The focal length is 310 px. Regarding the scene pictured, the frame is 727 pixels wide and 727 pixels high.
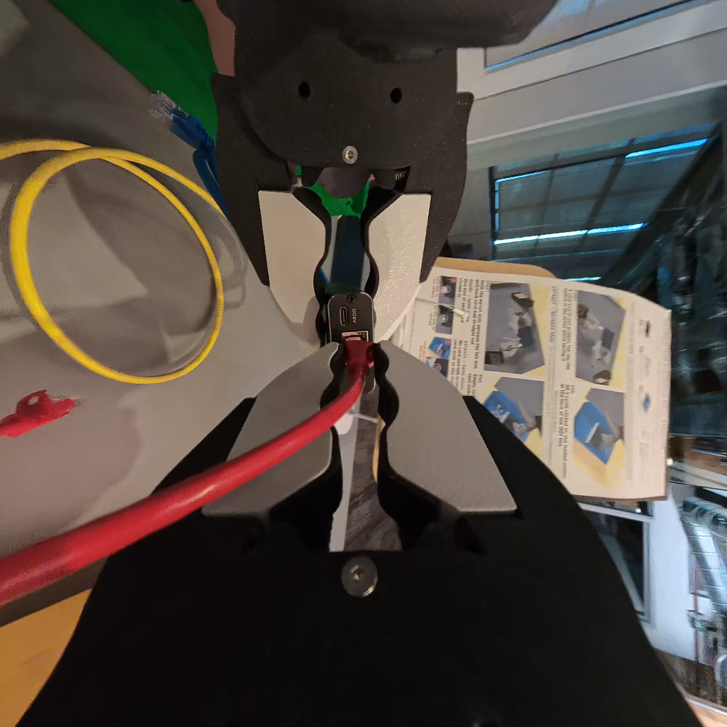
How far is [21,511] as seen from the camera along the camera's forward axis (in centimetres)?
19.3

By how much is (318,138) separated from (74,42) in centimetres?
24.4

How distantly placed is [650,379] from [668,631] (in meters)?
4.207

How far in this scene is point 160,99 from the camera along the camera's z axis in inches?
6.53

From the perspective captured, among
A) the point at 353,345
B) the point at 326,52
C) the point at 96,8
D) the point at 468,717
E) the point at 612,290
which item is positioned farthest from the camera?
the point at 612,290

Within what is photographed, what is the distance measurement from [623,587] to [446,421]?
46 mm

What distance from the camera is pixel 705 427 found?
297.4cm

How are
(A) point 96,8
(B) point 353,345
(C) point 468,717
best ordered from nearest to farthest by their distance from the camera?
(C) point 468,717 < (B) point 353,345 < (A) point 96,8

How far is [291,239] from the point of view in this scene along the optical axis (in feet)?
0.427

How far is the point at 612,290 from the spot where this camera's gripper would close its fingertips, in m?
0.460

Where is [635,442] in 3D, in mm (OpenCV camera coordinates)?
(370, 108, 415)

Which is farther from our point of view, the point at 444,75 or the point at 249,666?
the point at 444,75

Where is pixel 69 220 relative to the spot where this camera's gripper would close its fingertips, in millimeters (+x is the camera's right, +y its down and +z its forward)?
(-198, -90, 61)

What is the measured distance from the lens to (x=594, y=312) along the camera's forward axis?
0.420 meters

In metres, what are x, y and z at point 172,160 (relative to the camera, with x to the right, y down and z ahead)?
(-0.167, -0.177, 0.266)

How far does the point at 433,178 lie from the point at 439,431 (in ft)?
0.332

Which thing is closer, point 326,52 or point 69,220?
point 326,52

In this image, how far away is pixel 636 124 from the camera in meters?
2.594

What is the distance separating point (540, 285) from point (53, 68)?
503 mm

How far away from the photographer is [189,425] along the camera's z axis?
0.969ft

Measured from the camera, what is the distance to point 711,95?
231.9 cm

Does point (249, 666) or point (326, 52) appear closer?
point (249, 666)

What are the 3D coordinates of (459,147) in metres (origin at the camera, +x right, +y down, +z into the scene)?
(0.037, -0.083, 0.117)

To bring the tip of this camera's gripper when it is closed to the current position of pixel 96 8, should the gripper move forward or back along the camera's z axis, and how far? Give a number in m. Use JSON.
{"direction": "forward", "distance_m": 0.049}

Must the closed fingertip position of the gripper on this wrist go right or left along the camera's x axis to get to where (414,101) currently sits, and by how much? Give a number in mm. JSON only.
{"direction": "right", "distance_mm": 18}

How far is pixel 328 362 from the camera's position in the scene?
0.370 ft

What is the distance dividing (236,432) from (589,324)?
0.485m
